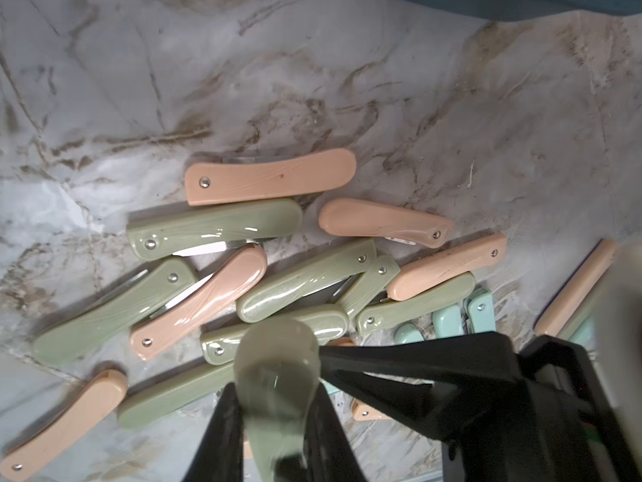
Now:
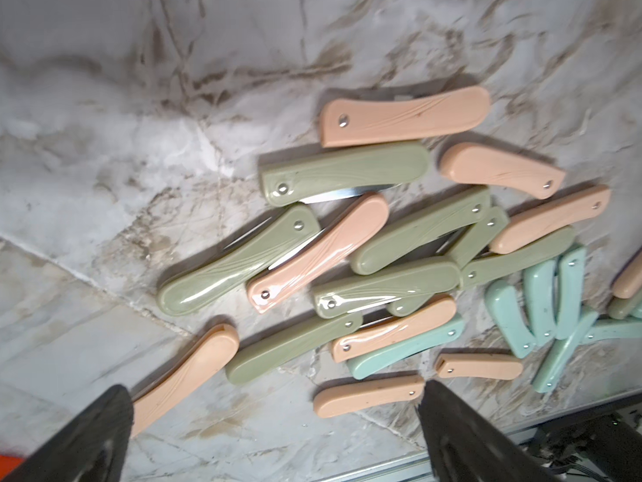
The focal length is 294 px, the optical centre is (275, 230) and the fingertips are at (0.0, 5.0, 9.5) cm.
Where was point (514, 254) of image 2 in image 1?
[414, 300]
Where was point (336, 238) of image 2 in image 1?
[214, 289]
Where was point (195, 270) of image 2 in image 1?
[69, 320]
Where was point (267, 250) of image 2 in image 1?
[143, 300]
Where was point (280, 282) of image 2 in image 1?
[161, 330]
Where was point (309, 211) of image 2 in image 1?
[183, 264]
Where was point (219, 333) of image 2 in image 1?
[102, 379]
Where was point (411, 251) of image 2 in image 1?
[298, 298]
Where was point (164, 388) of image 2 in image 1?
[50, 433]
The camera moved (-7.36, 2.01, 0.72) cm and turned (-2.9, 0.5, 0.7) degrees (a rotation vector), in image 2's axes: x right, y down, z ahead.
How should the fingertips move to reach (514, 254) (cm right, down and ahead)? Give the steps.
In image 1: (414, 300)
Lens distortion: small
With the camera's turn undone = (414, 300) rotated by (2.9, -0.5, -0.7) degrees = (410, 283)
Parallax in x = 410 − 514 = -104 px
Pixels from centre = 410 − 275 = 135 px
Depth = (focal length × move right − pixels from centre × move ahead) ÷ parallax = (294 × (-7.36) − 135 × 0.72) ÷ (-104) = (-2163.84 − 97.2) ÷ (-104) = -2261.04 ÷ (-104) = 21.7 cm
Right of the camera ≈ 17.7 cm
Down from the camera ≈ 1.6 cm
From the fingertips = (right, down, depth) − fingertips = (17.7, 1.6, 21.7) − (0.0, 5.0, 9.5) = (17.7, -3.4, 12.2) cm
Would the fingertips close on that exact spot? no
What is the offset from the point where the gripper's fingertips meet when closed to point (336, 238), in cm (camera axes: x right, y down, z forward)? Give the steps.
In image 1: (214, 289)
Lens distortion: small
With the camera's turn undone = (214, 289) rotated by (2.9, -0.5, -0.7) degrees = (213, 275)
Parallax in x = 213 − 336 = -123 px
Pixels from centre = 213 − 275 = -62 px
Depth = (focal length × move right − pixels from centre × move ahead) ÷ parallax = (294 × (-7.36) − (-62) × 0.72) ÷ (-123) = (-2163.84 − (-44.64)) ÷ (-123) = -2119.2 ÷ (-123) = 17.2 cm
Right of the camera = (x − centre x) × depth ÷ focal length = (336 − 275) × 17.2 ÷ 294 = 3.6 cm
Down from the camera = (y − centre y) × depth ÷ focal length = (238 − 230) × 17.2 ÷ 294 = 0.5 cm
From the fingertips = (right, down, depth) − fingertips = (3.6, 0.5, 17.2) − (0.0, 5.0, 9.5) = (3.6, -4.5, 7.7) cm
Would the fingertips close on that exact spot? no
